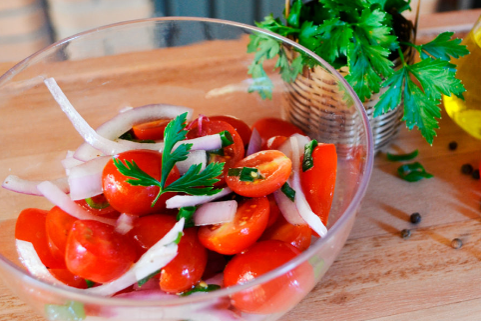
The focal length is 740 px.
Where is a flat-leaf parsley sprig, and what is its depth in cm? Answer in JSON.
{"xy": [168, 164], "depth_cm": 26.6}
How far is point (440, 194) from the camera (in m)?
0.324
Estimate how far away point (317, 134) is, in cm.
32.5
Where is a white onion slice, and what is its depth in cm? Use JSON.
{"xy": [301, 195], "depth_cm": 27.7}
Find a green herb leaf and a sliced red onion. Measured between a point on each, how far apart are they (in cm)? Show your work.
Green herb leaf: at (202, 289), depth ≈ 26.0 cm
Sliced red onion: at (129, 123), depth ≈ 30.5 cm
Offset in the image plane ≈ 6.9 cm
Depth offset = 30.5 − 26.0 = 4.5 cm
Straight-line distance = √(offset in the image plane² + depth offset²) = √(6.9² + 4.5²) = 8.2 cm
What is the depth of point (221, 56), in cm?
35.9
